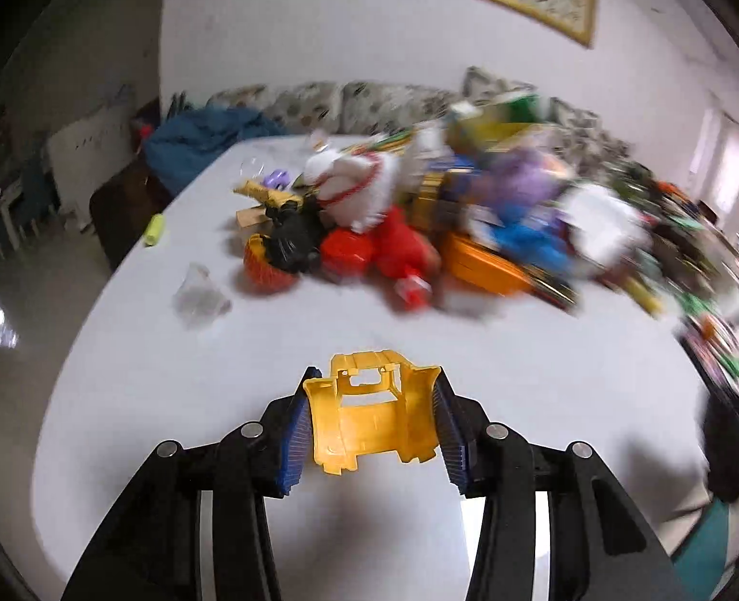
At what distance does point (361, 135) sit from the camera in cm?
142.0

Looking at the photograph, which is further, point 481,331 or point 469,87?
point 469,87

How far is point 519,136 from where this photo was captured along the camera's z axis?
0.206 metres

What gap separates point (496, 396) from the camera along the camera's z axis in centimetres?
18.2

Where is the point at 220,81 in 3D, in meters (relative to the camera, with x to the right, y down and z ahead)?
(-0.867, -1.277, 1.217)

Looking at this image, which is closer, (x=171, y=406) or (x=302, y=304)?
(x=171, y=406)

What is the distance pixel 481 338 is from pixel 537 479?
16.6cm

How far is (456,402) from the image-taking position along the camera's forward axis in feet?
0.292

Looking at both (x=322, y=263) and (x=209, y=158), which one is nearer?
(x=322, y=263)

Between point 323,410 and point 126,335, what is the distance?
21.0cm

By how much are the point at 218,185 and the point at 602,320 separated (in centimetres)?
54.3

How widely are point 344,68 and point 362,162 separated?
1630 millimetres

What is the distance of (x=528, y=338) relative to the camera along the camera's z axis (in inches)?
8.66

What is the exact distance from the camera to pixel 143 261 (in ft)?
0.855

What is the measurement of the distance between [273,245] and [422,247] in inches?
4.48

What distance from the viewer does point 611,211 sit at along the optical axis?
24.0cm

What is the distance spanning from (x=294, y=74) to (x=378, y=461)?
181.2 centimetres

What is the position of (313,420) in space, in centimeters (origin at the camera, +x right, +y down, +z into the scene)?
(-2.0, 4.3, 9.9)

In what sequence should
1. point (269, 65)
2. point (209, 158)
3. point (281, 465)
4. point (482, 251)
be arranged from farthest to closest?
point (269, 65)
point (209, 158)
point (482, 251)
point (281, 465)

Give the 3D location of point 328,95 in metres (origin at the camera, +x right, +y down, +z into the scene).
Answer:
(-0.221, -1.076, 1.287)

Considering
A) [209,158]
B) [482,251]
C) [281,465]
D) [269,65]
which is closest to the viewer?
[281,465]

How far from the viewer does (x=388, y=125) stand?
1393mm

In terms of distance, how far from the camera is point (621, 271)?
0.279 meters
